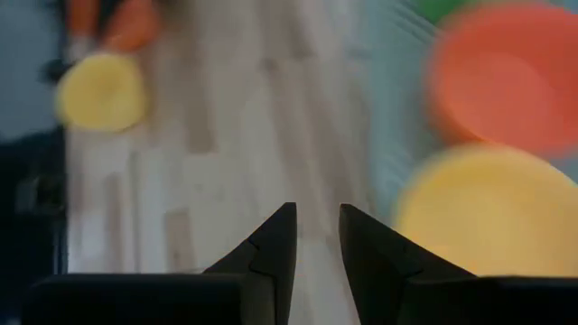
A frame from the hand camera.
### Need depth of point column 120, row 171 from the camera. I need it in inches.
Roughly 16.9 inches.

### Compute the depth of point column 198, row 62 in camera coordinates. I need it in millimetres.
The camera is 464 millimetres from point column 198, row 62.

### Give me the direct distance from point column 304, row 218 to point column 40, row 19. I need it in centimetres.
Straight line: 59.4 centimetres.

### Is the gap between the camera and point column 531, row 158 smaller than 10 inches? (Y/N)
Y

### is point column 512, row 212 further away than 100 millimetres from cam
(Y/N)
Y

